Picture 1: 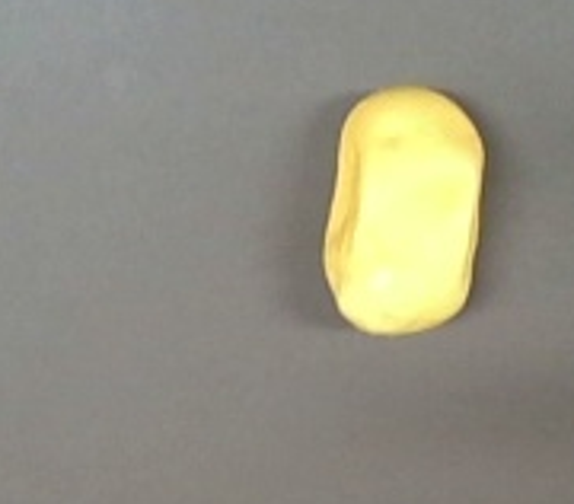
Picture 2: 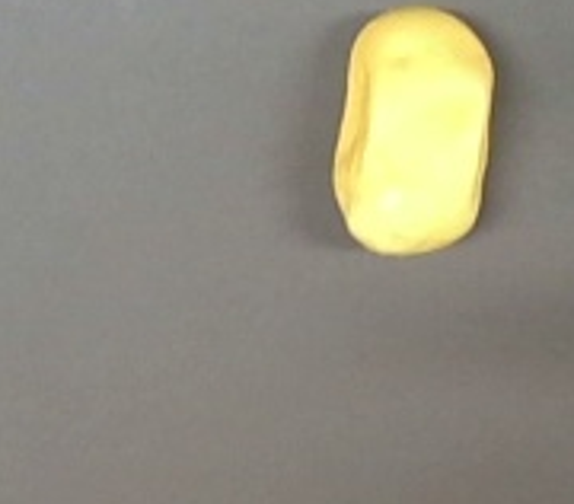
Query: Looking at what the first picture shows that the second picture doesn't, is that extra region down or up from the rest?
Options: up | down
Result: up
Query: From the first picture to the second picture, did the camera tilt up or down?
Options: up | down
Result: down
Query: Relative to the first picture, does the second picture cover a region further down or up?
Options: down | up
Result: down
